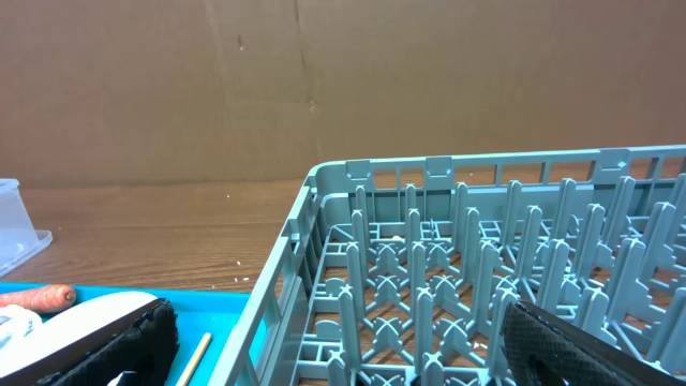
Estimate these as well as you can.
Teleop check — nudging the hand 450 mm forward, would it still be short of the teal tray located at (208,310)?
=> no
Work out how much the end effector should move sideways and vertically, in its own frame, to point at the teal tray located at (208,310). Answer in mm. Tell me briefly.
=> Move the gripper 136 mm left and 187 mm down.
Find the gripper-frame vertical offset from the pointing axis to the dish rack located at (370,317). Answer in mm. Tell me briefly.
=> Shift 167 mm down.
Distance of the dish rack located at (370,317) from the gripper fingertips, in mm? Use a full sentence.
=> The straight-line distance between the gripper tips and the dish rack located at (370,317) is 240 mm.
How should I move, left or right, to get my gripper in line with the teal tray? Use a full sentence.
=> In this image, the teal tray sits on the gripper's left.
